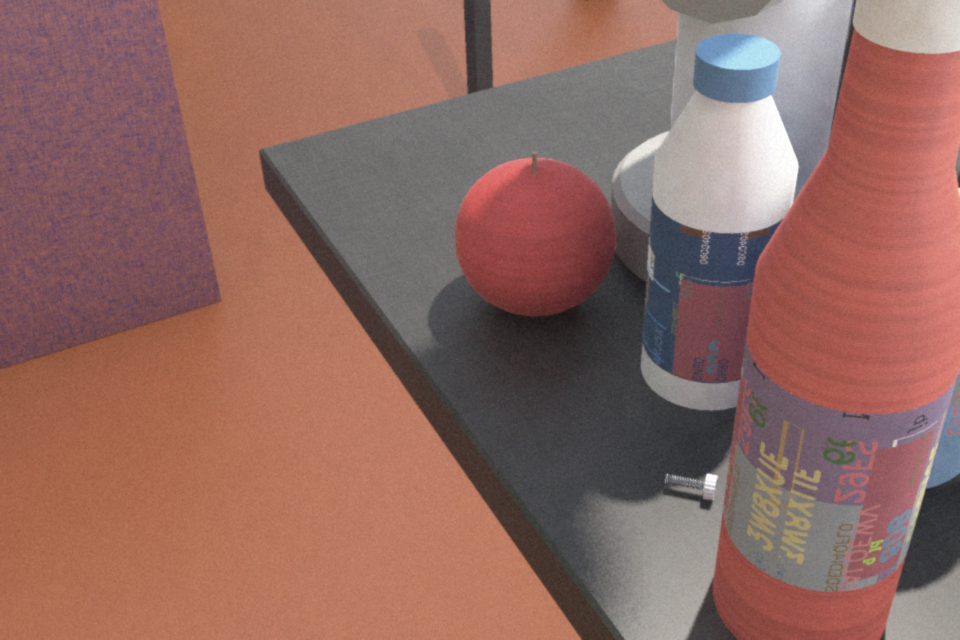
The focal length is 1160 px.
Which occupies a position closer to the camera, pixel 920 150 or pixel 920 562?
pixel 920 150

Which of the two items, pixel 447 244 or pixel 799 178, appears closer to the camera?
pixel 799 178

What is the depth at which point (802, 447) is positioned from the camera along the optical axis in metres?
0.33

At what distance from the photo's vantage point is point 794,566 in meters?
0.36

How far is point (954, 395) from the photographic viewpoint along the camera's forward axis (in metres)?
0.41

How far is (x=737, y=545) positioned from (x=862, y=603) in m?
0.04

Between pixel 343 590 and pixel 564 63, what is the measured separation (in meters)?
1.50

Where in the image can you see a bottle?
[714,221]

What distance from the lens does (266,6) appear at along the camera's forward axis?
2890 millimetres

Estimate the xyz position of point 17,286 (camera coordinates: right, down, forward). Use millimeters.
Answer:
(-691, -50, 1738)

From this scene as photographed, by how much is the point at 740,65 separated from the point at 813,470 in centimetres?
15.3

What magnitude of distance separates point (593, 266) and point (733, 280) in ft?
0.26

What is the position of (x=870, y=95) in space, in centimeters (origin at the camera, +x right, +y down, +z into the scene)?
(9.4, -5.4, 28.1)

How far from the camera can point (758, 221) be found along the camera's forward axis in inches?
17.07

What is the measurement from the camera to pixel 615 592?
416 millimetres

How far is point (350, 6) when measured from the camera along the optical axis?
9.421 ft

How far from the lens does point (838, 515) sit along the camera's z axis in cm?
34.3

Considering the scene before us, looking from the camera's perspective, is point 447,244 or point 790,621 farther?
point 447,244
